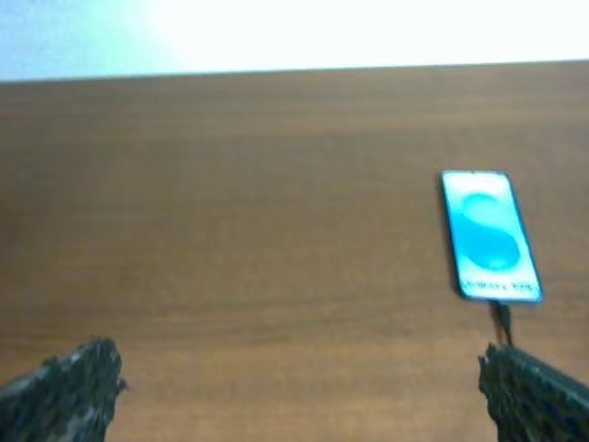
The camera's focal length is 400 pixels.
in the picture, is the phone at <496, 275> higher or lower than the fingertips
higher
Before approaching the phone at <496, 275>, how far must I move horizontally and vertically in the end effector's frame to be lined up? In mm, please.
right: 181 mm, down: 142 mm
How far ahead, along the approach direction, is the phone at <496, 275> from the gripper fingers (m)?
0.250 m
